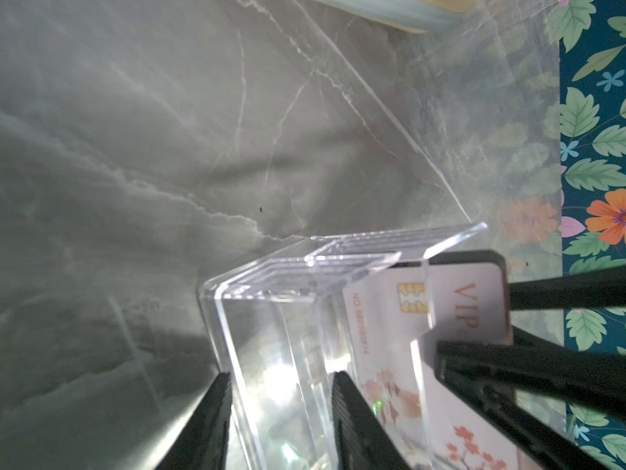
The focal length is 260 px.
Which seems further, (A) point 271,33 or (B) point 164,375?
(A) point 271,33

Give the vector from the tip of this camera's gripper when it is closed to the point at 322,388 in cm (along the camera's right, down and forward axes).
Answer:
(1.5, 2.4, 4.6)

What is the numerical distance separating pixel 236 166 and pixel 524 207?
39.4 cm

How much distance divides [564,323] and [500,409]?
619mm

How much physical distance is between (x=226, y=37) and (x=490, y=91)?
29.6cm

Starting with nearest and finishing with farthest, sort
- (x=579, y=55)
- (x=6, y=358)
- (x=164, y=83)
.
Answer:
1. (x=6, y=358)
2. (x=164, y=83)
3. (x=579, y=55)

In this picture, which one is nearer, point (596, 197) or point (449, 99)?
point (449, 99)

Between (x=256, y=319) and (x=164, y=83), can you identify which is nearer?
(x=164, y=83)

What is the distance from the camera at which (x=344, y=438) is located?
0.082m

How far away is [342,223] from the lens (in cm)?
14.9

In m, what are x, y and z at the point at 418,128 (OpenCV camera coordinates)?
(0.076, -0.073, 0.202)

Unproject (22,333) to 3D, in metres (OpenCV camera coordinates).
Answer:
(-0.084, 0.027, 0.067)

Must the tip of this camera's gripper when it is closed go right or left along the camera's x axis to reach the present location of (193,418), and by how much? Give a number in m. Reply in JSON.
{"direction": "left", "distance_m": 0.021}

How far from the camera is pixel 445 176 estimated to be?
0.228m

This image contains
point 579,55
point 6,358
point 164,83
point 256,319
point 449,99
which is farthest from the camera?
point 579,55

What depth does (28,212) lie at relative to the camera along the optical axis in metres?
0.068

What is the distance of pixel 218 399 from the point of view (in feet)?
0.242

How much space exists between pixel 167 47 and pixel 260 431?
0.152m

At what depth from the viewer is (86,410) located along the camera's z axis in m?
0.076

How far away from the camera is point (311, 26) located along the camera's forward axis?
136 mm

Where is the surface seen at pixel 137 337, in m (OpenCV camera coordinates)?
(-0.062, 0.034, 0.086)

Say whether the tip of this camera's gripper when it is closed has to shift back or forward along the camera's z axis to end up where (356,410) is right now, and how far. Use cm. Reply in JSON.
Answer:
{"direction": "back", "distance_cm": 1.9}

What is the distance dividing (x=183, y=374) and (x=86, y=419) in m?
0.030

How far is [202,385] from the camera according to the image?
0.326 ft

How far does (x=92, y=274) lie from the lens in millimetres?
78

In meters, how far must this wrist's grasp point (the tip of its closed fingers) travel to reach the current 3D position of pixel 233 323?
0.031

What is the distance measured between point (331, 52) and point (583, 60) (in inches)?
23.15
